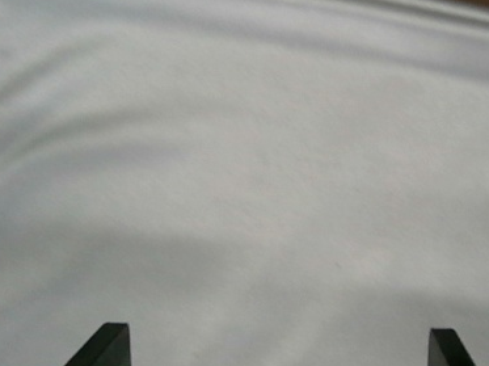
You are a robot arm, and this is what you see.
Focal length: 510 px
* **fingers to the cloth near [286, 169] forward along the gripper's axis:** 15.2 centimeters
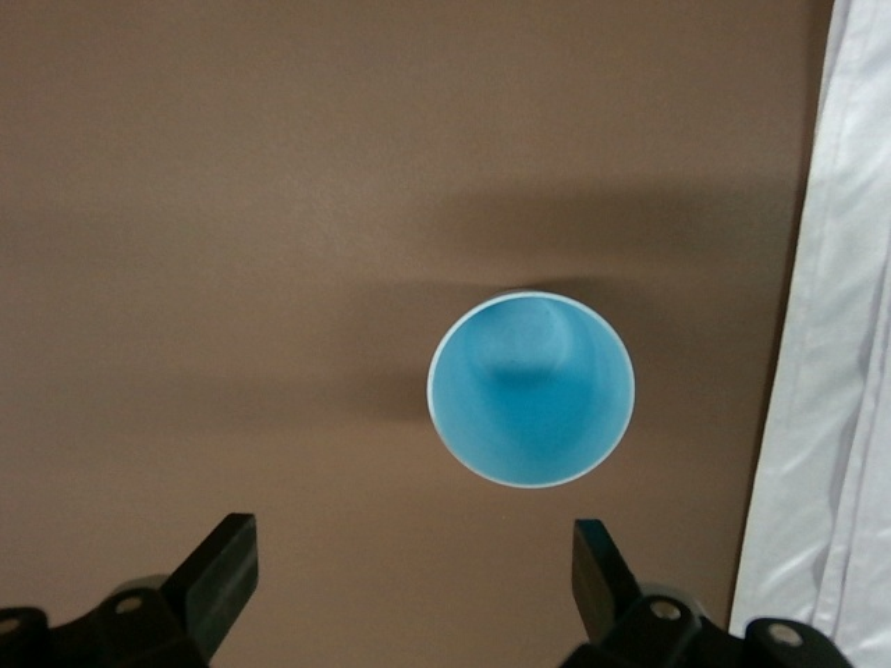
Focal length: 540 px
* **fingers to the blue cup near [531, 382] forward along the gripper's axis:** 12.2 centimeters
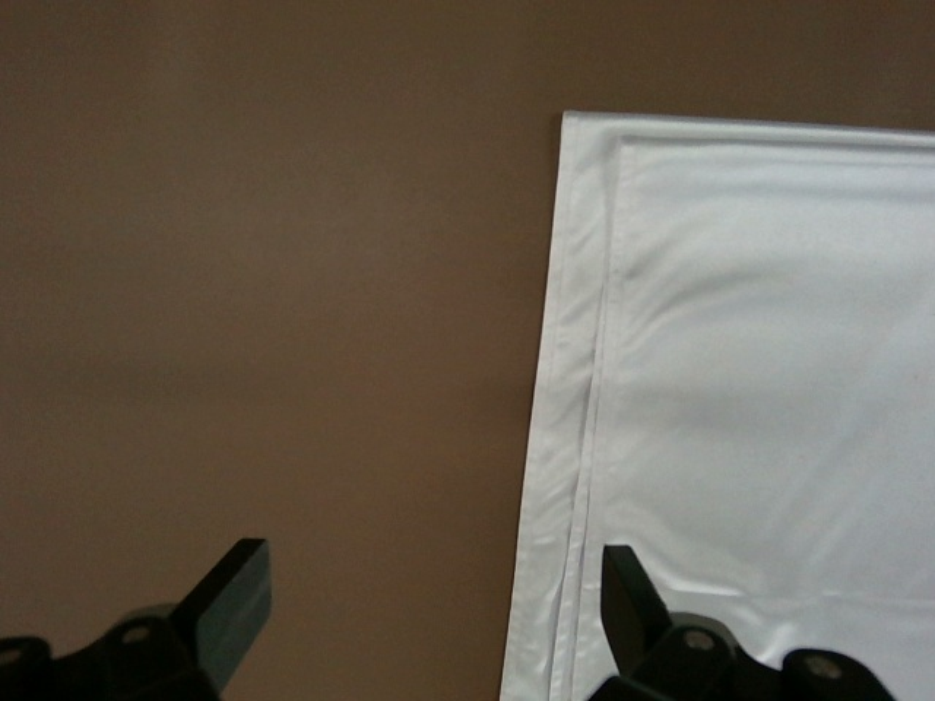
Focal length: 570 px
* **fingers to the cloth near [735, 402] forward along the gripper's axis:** 27.3 centimeters
